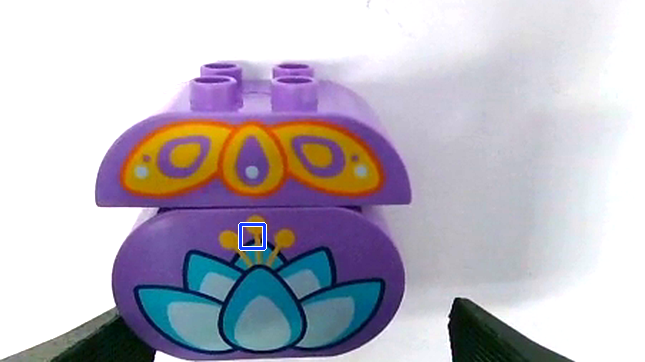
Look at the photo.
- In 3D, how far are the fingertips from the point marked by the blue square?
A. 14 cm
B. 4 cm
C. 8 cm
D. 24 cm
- B.
